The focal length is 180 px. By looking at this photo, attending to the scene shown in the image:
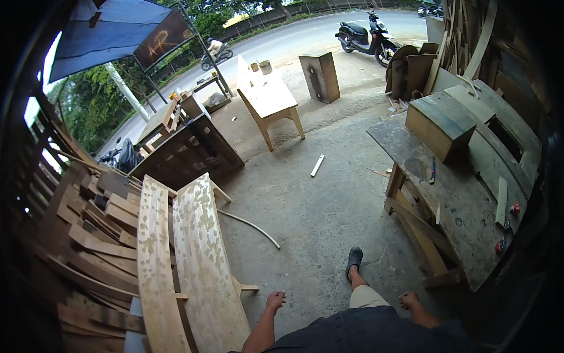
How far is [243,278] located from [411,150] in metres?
1.50

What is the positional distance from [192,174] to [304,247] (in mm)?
1463

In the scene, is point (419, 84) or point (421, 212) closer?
point (421, 212)

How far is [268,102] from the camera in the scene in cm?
183.1

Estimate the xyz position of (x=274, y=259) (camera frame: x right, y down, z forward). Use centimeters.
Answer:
(-6.3, 68.7, 141.5)

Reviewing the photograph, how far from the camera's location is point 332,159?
1781mm

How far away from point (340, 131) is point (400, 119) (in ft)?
3.74

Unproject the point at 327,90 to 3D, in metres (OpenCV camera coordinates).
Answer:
(0.595, -1.127, 2.170)

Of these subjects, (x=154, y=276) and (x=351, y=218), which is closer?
(x=154, y=276)

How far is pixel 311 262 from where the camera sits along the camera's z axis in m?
1.31

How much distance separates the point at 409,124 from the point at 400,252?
3.178ft

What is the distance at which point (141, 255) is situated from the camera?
80.5 cm

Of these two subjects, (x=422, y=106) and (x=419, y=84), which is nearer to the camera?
(x=422, y=106)

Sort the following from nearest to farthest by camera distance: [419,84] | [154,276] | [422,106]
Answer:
1. [422,106]
2. [154,276]
3. [419,84]

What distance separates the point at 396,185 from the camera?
1004 mm

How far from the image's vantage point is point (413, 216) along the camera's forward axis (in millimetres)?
867

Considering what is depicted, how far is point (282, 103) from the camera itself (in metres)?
1.78

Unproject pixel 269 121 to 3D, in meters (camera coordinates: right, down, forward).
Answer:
(-0.124, -0.558, 1.808)

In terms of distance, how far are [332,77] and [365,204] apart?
1.67 meters

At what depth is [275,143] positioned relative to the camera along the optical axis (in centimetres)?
214.3

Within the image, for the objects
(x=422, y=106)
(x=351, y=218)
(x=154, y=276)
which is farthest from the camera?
(x=351, y=218)

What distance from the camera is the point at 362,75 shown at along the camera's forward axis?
2.69 meters

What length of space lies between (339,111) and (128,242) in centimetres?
266.6
